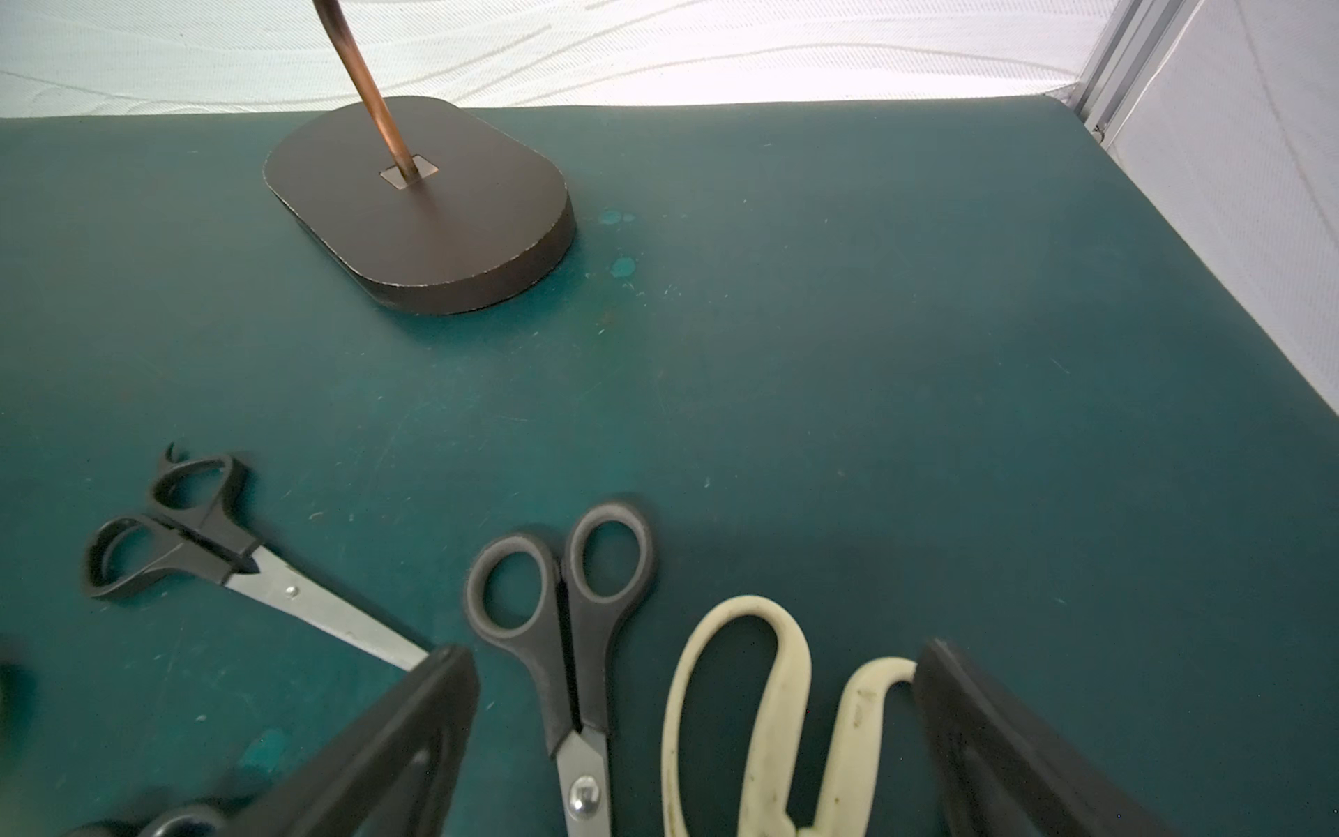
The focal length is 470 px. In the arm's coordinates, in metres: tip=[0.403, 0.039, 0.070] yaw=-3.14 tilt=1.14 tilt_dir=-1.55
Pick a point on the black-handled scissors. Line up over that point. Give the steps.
Black-handled scissors: at (579, 748)
Going straight down, the gripper lands at: (677, 721)
Error right in the picture ≈ -0.028 m
Error up in the picture ≈ -0.006 m
Picture right, in the arm's axes = (cos(yaw), sin(yaw)) = (cos(-3.14), sin(-3.14)) = (-1.000, -0.002)
Picture up, in the arm's axes = (-sin(yaw), cos(yaw)) = (0.002, -1.000)
Move = error right × picture right + error up × picture up = -0.028 × (-1.000, -0.002) + (-0.006) × (0.002, -1.000) = (0.028, 0.006) m
New position = tip + move = (0.403, 0.039) + (0.028, 0.006) = (0.431, 0.045) m
Length of the move = √(0.028² + 0.006²) = 0.029 m
Lined up before the move (within 0.02 m)? 0.029 ≥ 0.02, so no
